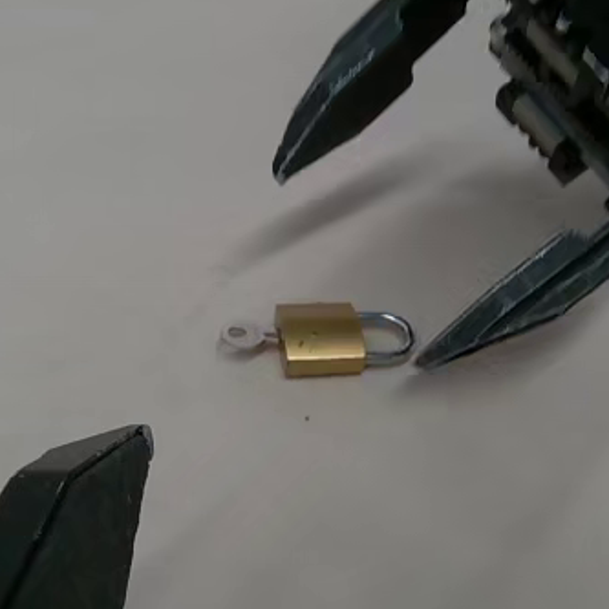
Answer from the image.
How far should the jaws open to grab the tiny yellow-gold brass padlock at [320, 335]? 3 cm.
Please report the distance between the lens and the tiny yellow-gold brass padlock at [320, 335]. 23 cm.
